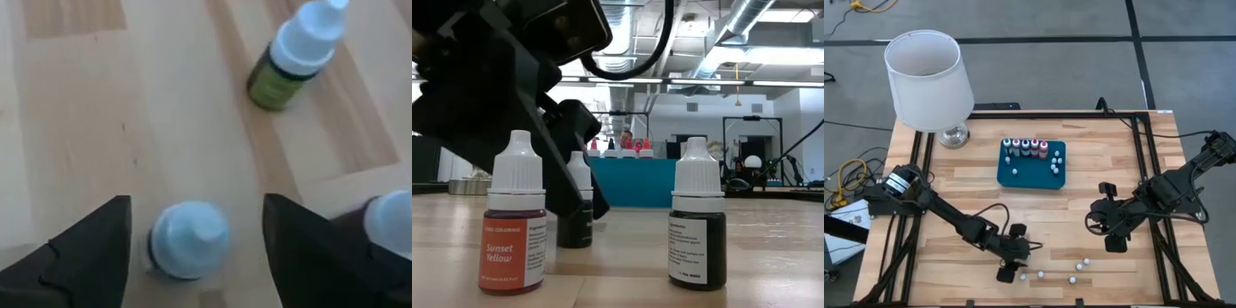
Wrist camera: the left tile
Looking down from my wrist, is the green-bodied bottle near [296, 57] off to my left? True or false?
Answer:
False.
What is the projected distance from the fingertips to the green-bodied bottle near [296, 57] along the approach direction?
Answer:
Something like 2.3 centimeters.
